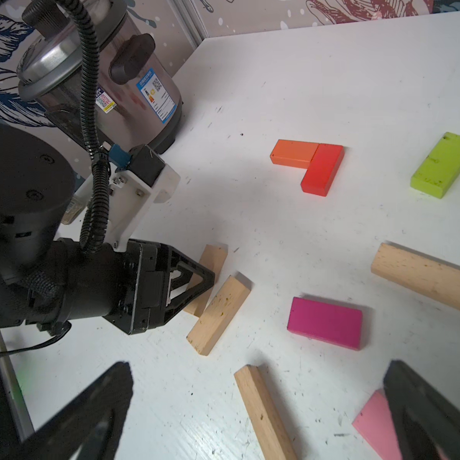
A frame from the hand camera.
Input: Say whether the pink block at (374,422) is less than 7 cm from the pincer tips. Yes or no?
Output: No
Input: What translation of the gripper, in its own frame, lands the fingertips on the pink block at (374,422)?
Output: Right by 7.9 cm, down by 10.5 cm, forward by 4.2 cm
